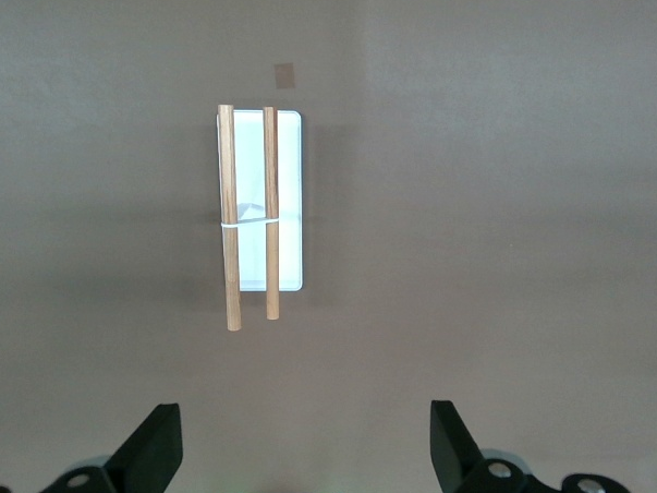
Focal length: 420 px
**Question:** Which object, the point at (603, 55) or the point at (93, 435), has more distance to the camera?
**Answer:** The point at (93, 435), I'd say.

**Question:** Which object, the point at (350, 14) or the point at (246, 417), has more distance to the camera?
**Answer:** The point at (246, 417), I'd say.

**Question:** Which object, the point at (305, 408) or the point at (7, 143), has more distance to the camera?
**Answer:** The point at (305, 408), I'd say.

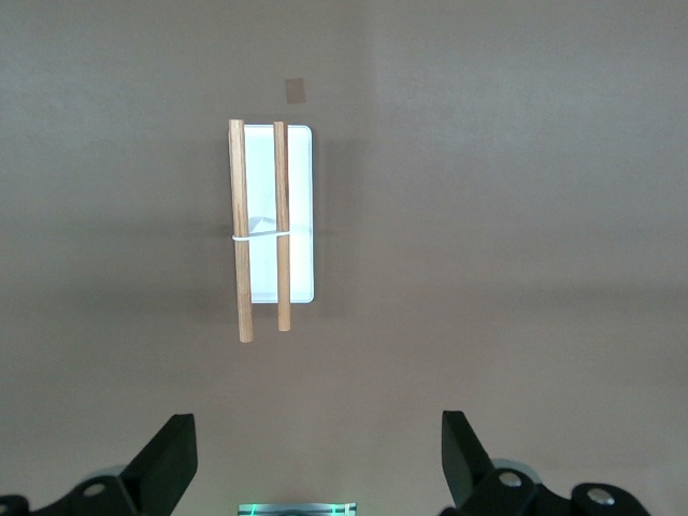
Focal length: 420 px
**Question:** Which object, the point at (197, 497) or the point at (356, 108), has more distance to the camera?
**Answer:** The point at (197, 497), I'd say.

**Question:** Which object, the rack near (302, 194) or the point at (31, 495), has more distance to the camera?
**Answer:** The point at (31, 495), I'd say.

